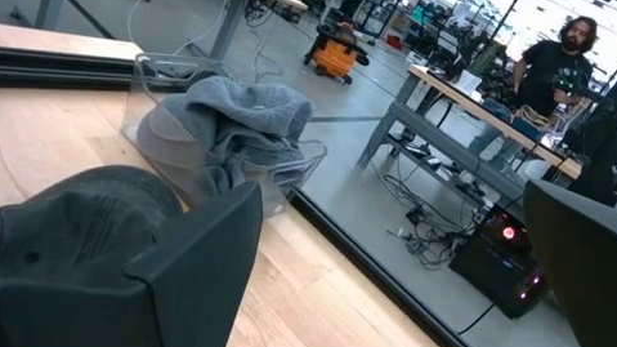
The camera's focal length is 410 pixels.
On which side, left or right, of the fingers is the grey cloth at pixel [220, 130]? left
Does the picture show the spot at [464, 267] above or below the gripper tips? below
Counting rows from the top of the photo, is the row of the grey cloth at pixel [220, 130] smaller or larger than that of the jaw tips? smaller
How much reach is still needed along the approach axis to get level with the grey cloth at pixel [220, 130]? 338 mm
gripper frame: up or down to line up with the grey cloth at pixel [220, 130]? down
